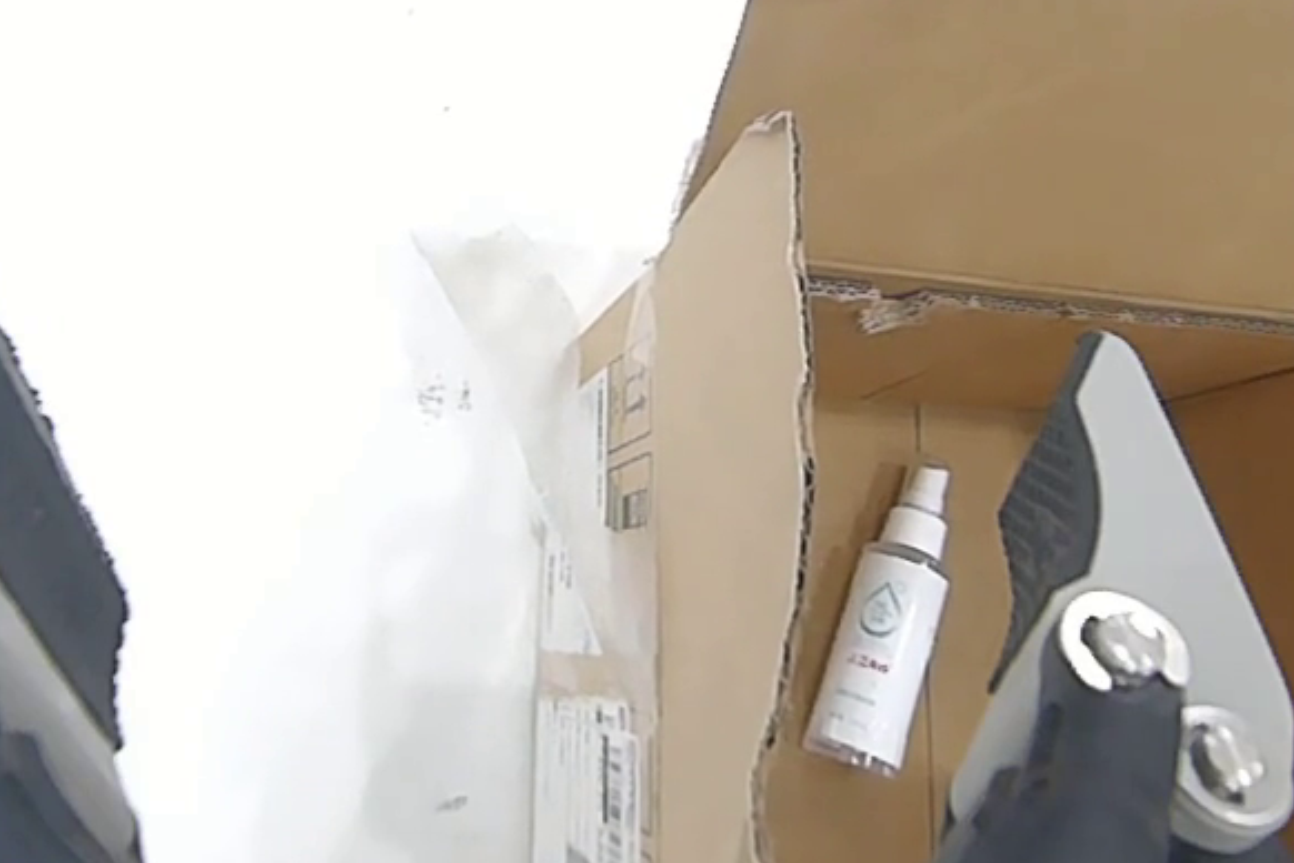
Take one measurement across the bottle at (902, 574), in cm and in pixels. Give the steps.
Physical span ≈ 13.8 cm
Endpoints: (848, 764), (934, 465)
Apparent span = √((934 − 848)² + (764 − 465)²) = 311 px
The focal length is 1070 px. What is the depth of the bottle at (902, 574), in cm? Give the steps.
Depth = focal length × physical span ÷ apparent span = 1070 × 13.8 ÷ 311 = 47.5 cm
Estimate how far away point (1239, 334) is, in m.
0.394
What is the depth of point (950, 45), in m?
0.301
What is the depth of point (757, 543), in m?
0.219
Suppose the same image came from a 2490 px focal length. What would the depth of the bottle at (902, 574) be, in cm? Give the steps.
Depth = focal length × physical span ÷ apparent span = 2490 × 13.8 ÷ 311 = 110.5 cm
